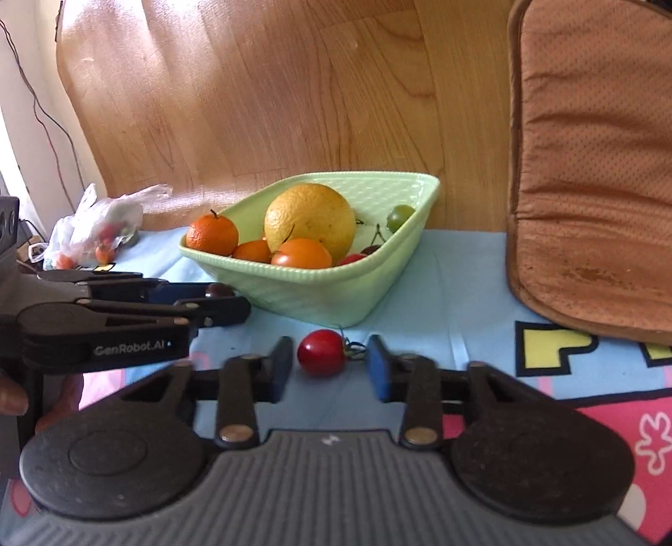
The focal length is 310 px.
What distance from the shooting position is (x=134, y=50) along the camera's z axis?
0.303 metres

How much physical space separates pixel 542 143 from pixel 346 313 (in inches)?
8.51

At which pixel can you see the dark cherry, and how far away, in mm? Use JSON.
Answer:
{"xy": [219, 289], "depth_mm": 205}

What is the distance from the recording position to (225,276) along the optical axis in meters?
0.200

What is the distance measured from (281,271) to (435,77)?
215 mm

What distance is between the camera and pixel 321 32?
0.224 metres

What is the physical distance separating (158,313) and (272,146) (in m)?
0.258

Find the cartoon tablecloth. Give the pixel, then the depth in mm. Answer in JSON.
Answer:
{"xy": [462, 286], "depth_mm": 198}

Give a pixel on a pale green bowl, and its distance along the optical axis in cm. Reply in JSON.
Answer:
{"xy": [318, 294], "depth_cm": 16.1}

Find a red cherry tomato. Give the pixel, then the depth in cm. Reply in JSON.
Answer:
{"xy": [321, 352], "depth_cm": 15.1}

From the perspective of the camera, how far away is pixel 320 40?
231 millimetres

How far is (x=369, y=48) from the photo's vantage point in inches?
8.82

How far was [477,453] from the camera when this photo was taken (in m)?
0.044

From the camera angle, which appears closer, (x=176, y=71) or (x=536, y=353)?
(x=536, y=353)

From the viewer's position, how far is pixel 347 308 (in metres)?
0.173

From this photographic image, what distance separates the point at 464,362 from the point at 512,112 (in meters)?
0.209

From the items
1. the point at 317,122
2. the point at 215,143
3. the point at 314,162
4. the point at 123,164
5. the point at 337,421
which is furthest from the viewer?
the point at 123,164

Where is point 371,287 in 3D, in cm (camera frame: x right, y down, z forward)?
(2.4, 1.0, 17.2)

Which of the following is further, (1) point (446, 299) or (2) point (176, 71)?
(2) point (176, 71)

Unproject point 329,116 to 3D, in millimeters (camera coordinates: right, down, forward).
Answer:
(1, -154, 290)

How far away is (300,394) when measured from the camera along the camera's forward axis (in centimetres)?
15.2

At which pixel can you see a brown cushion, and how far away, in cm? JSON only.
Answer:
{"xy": [588, 167], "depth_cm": 18.6}
